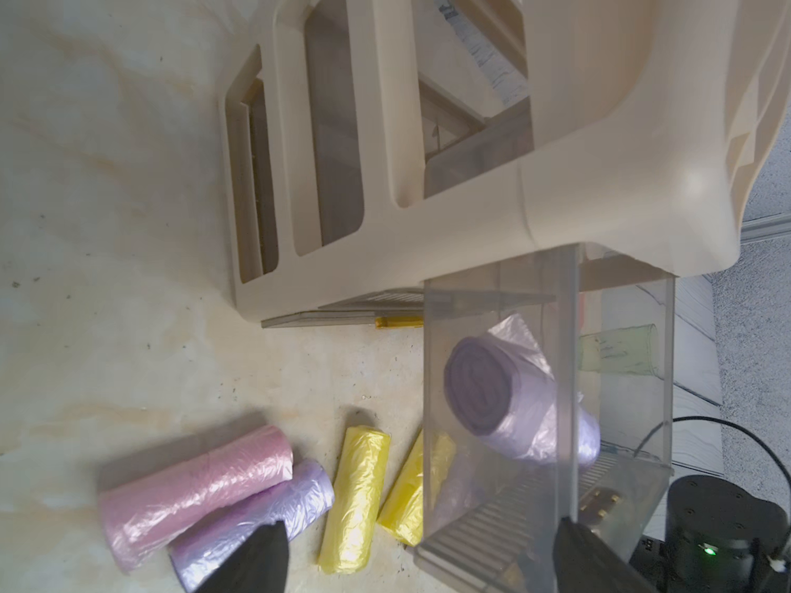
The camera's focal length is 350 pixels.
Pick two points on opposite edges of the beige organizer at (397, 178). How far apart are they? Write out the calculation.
Physical size ≈ 32.3 cm
Edge pixels: (225, 162), (762, 162)
Size in the image = 762 − 225 = 537 px
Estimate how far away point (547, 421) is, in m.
0.109
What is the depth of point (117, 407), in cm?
19.6
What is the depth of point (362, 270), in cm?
14.5
